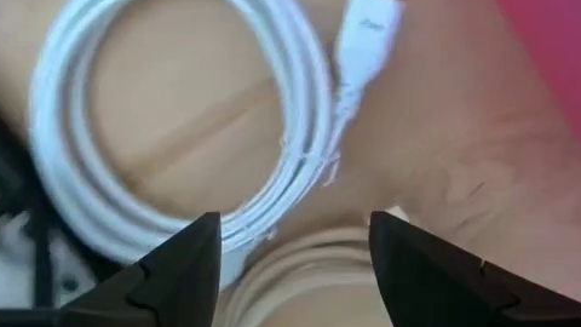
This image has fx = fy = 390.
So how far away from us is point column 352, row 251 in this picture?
188 millimetres
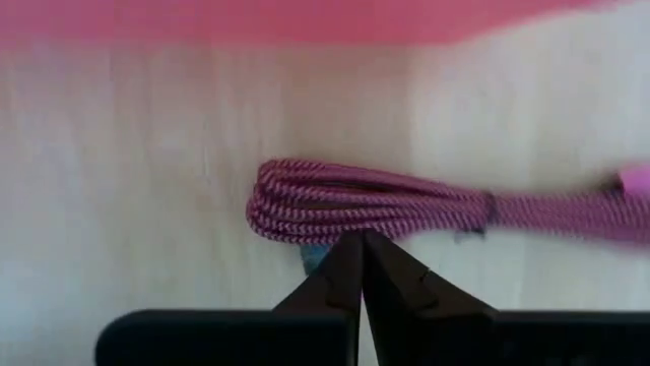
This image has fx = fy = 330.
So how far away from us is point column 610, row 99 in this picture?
122 millimetres
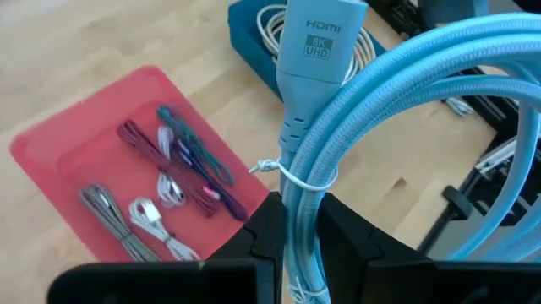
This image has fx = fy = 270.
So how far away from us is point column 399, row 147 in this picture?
485 millimetres
